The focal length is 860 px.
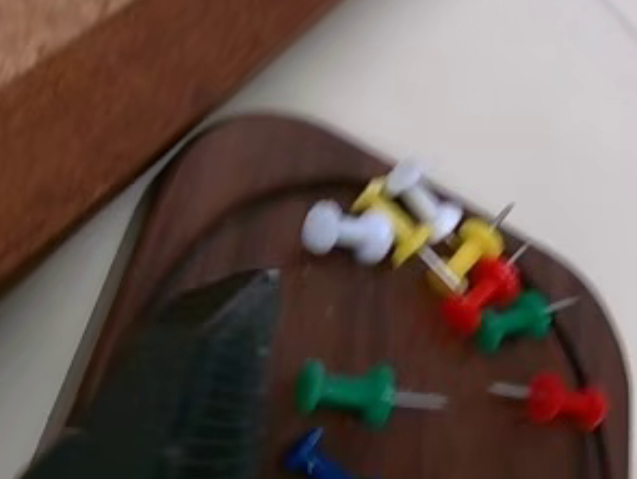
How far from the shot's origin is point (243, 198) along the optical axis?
0.124 meters

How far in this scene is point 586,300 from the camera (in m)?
0.156

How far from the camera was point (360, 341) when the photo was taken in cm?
13.0

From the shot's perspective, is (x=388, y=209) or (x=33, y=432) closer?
(x=33, y=432)

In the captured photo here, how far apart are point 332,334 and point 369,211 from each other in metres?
0.021

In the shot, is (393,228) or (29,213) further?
(393,228)

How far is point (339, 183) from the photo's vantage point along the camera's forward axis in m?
0.135

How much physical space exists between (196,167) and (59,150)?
19 millimetres

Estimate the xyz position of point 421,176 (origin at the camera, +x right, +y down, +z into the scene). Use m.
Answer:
(0.018, -0.010, 0.141)

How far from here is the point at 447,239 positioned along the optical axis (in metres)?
0.143

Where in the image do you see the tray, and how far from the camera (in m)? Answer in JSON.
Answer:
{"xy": [367, 436], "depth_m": 0.125}

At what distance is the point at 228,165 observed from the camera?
123mm

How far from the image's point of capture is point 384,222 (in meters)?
0.133

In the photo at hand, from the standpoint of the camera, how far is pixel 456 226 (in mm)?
145

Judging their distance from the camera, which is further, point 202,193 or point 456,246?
point 456,246

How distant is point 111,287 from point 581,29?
0.485 feet

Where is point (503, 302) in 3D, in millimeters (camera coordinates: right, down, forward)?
(32, 11, 144)
